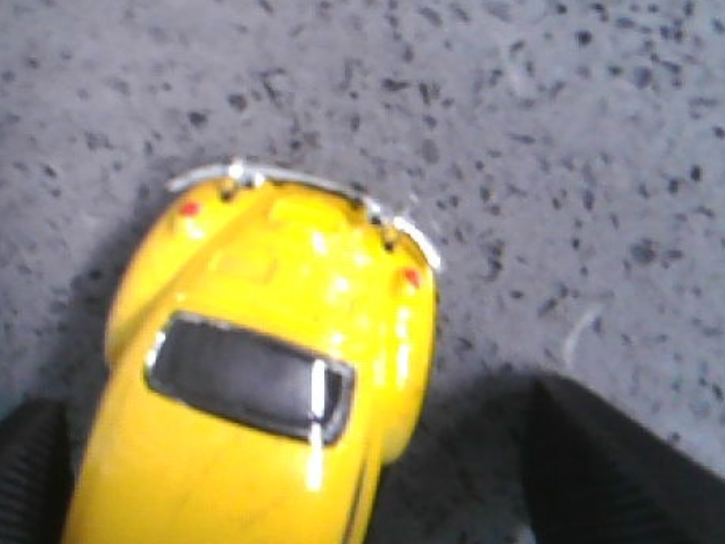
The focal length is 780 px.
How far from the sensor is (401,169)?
12.2cm

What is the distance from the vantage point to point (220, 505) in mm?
95

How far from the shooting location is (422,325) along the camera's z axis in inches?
4.31

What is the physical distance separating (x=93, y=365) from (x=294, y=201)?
2.09 inches

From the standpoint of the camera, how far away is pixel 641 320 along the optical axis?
125mm

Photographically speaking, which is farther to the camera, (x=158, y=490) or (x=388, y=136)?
(x=388, y=136)

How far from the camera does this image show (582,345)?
127 millimetres

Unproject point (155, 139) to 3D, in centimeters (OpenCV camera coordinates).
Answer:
(-3.4, -2.2, 12.4)

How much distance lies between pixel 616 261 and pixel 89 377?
9.0 centimetres

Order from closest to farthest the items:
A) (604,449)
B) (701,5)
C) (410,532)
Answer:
(604,449), (701,5), (410,532)

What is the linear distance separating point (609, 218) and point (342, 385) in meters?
0.051

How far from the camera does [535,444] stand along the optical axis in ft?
0.365

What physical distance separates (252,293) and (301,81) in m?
0.038

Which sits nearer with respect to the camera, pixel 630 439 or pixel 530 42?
pixel 630 439

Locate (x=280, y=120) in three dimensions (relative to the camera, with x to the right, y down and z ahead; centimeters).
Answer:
(-1.3, -2.4, 12.2)

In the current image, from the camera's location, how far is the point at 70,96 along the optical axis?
0.406 ft

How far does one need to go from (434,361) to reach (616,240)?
34mm

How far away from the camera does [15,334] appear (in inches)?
5.32

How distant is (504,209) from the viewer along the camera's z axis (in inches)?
4.83

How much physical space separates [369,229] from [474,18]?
0.036m

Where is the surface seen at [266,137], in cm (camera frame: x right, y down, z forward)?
(-1.5, -2.1, 12.3)

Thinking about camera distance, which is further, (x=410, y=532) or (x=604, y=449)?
(x=410, y=532)

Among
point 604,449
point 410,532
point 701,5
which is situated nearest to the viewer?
point 604,449
